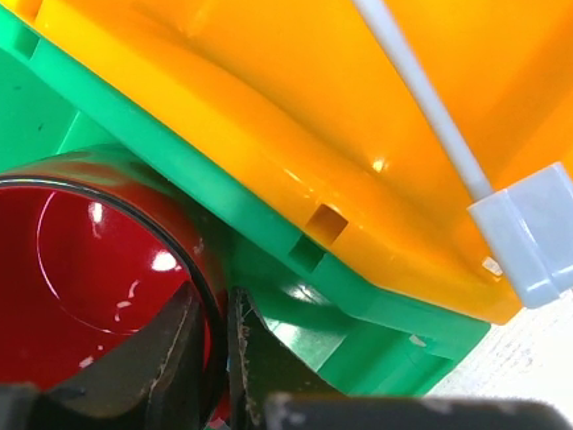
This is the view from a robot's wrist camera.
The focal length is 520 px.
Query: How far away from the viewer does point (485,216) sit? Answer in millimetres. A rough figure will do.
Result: 122
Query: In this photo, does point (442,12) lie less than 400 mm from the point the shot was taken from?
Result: Yes
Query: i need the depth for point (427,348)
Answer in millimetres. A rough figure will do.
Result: 147
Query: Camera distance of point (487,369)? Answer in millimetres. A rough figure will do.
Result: 191
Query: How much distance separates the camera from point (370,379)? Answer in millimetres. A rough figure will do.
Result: 155
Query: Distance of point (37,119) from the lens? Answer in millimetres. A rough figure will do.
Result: 188
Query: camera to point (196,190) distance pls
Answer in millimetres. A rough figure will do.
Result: 119
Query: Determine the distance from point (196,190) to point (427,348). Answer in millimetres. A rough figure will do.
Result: 79
